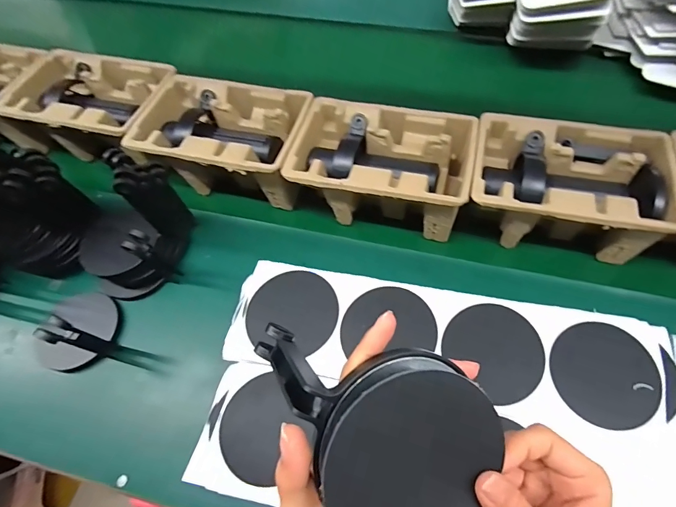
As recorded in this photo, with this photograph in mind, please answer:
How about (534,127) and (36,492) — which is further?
(36,492)

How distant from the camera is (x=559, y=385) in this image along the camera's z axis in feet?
1.072

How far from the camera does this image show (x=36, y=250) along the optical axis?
0.536 m

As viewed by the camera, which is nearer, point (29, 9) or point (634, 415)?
point (634, 415)

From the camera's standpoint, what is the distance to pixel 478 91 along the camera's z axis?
0.753 meters

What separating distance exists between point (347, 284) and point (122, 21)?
1.366 m

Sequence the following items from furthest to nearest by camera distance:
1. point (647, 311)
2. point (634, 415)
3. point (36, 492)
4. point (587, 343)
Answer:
point (36, 492), point (647, 311), point (587, 343), point (634, 415)

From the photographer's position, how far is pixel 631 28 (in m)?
0.615

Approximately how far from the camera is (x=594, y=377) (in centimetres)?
32.7

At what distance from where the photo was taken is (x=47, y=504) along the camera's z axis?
1060 millimetres

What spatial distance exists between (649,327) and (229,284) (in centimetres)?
50.2

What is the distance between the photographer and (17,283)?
0.561 meters

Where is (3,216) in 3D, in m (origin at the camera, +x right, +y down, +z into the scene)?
(-0.389, -0.044, 0.491)

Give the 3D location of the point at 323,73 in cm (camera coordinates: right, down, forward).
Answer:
(-3.4, -49.4, 105.3)

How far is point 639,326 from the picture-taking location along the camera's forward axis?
1.110ft

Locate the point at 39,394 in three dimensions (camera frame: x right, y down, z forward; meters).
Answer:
(-0.368, 0.176, 0.516)

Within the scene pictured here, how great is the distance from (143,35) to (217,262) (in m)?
1.153

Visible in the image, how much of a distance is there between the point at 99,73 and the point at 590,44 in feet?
2.691

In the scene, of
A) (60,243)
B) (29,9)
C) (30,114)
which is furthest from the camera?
(29,9)

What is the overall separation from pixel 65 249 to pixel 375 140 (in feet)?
1.416

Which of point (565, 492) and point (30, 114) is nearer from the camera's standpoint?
point (565, 492)

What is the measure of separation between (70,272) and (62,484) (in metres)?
0.874

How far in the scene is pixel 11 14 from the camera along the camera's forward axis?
1.281m
